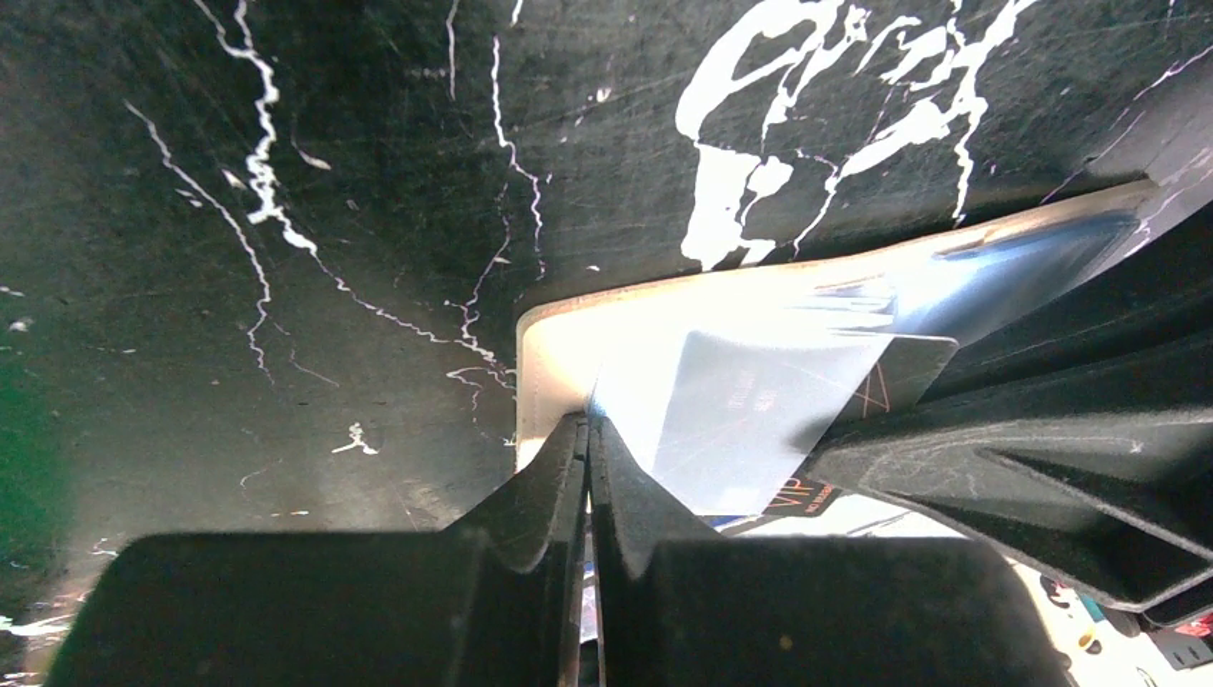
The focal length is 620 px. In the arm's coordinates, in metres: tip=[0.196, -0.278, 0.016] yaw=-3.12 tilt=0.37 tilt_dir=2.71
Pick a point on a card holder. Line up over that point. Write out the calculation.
Card holder: at (565, 351)
Spot straight below the gripper: (581, 412)
Gap right in the image ≈ -0.003 m
Gap up in the image ≈ 0.039 m
Image right, in the arm's axes = (cos(yaw), sin(yaw)) = (cos(-3.12), sin(-3.12)) = (-1.000, -0.022)
Image up, in the arm's axes = (-sin(yaw), cos(yaw)) = (0.022, -1.000)
Move = gap right × image right + gap up × image up = -0.003 × (-1.000, -0.022) + 0.039 × (0.022, -1.000) = (0.004, -0.039) m
New position = tip + move = (0.196, -0.278) + (0.004, -0.039) = (0.200, -0.317) m
Length of the move = √(0.004² + (-0.039)²) = 0.039 m
Lined up already (within 0.02 m)? 0.039 ≥ 0.02, so no
